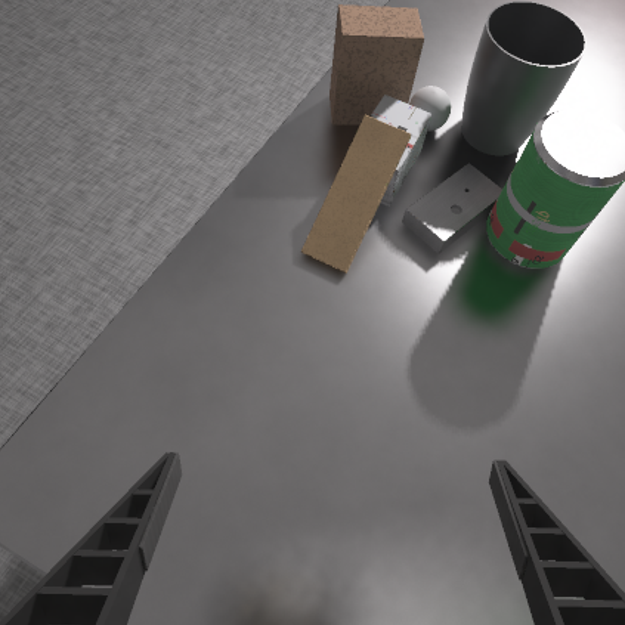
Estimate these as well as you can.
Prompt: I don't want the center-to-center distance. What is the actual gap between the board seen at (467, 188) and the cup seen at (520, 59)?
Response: 35 millimeters

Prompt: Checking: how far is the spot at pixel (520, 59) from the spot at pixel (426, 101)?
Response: 95 millimeters

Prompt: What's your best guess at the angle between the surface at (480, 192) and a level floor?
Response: 0°

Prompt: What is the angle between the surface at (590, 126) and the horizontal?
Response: 0°

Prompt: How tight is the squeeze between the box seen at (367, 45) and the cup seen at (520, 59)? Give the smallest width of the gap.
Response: 48 millimeters

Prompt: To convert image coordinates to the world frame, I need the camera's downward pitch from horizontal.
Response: 61°

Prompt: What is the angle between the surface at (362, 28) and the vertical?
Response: 89°

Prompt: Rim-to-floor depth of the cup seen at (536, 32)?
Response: 97 millimeters

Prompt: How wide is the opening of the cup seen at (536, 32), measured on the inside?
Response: 81 millimeters

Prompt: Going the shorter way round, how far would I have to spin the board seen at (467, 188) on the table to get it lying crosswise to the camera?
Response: 42°

